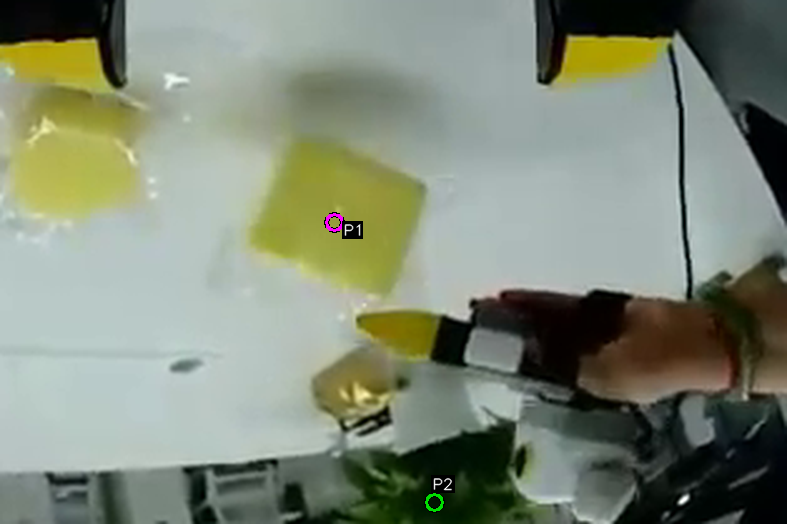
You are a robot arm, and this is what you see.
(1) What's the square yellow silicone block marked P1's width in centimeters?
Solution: roughly 9.2 centimeters
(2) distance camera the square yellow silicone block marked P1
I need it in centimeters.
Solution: It's about 31.3 centimeters away.
